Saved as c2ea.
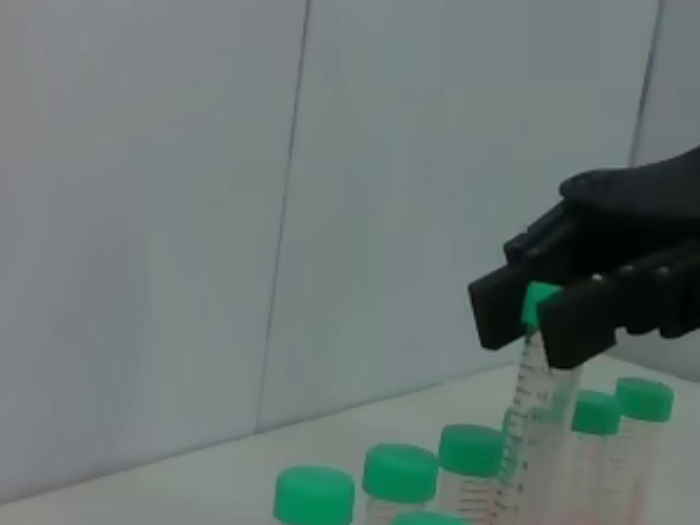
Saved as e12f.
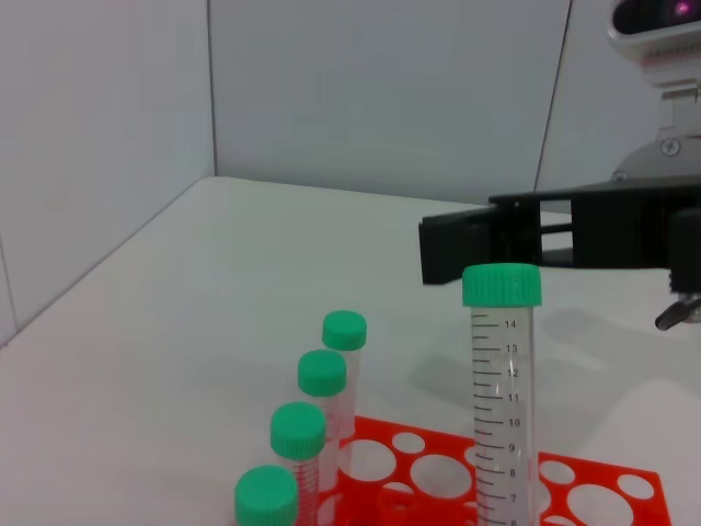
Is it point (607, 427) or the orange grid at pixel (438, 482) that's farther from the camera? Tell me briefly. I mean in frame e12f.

Point (607, 427).

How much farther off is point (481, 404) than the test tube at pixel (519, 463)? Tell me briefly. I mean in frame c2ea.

Looks like 46.5 centimetres.

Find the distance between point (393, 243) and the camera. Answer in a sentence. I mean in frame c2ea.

It's 79.5 centimetres away.

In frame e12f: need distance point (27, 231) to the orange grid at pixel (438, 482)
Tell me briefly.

About 32.9 centimetres apart.

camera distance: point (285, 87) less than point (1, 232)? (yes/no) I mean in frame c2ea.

no

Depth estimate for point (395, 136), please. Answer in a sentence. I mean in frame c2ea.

It's roughly 77.0 centimetres from the lens.

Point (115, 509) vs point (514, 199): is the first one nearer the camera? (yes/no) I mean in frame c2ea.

yes

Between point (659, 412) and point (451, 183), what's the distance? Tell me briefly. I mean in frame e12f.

38.0 centimetres or so.

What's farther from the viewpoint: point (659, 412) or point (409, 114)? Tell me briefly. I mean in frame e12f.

Point (409, 114), by depth.

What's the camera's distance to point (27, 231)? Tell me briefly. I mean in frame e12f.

Looks like 46.8 centimetres.

